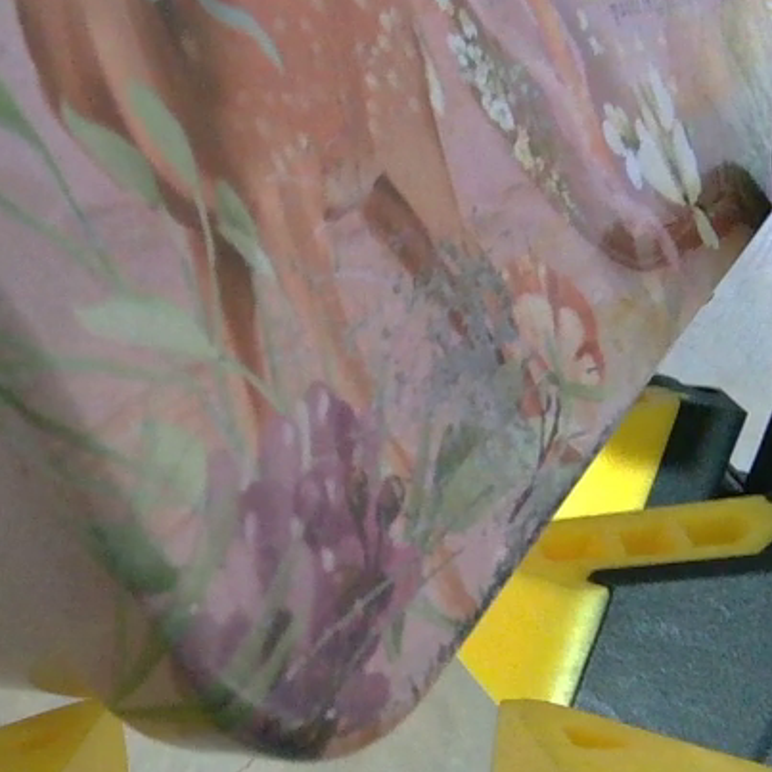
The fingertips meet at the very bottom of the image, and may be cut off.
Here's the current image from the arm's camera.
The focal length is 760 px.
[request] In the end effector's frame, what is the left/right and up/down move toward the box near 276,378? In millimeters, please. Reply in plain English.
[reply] 3 mm to the left and 52 mm up, then it's aligned.
